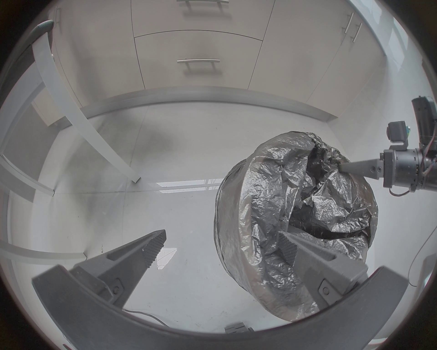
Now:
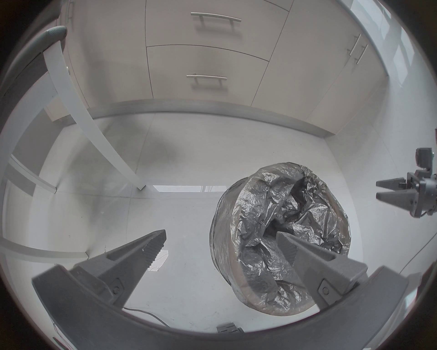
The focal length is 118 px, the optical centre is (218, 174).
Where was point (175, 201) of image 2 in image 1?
[172, 192]
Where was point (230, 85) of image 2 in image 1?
[224, 68]
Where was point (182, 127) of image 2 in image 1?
[177, 116]
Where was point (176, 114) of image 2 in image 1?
[171, 105]
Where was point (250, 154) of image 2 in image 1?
[251, 139]
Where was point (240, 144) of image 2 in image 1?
[239, 129]
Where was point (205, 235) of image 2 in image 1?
[207, 227]
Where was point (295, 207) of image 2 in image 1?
[310, 183]
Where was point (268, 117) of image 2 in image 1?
[267, 101]
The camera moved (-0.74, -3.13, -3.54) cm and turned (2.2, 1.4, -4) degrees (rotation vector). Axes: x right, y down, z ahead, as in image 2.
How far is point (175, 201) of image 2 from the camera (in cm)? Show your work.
In image 1: (172, 192)
Lens distortion: small
Corrected for the turn = (172, 192) rotated by (-2.2, -1.4, 4) degrees = (167, 193)
Shift in x = 167 - 175 = -8 px, too small to triangulate
Depth by eye ≈ 36.4 cm
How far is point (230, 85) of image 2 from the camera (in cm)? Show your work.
In image 1: (224, 68)
Lens distortion: too large to triangulate
Depth by eye ≈ 42.1 cm
